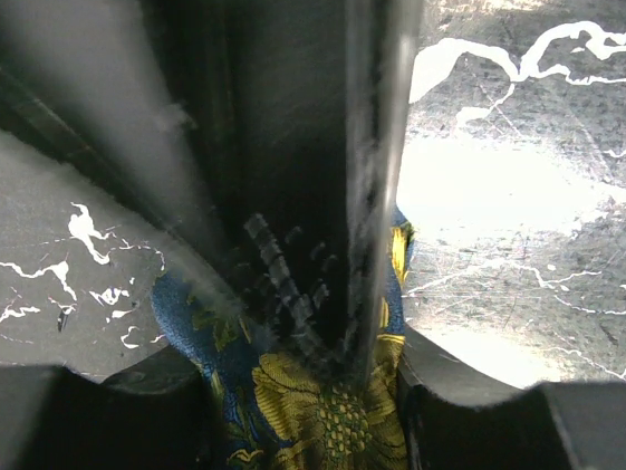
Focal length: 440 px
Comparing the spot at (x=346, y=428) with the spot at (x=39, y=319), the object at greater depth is the spot at (x=39, y=319).
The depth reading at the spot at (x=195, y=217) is 5.9 cm.
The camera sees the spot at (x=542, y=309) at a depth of 14.8 cm.
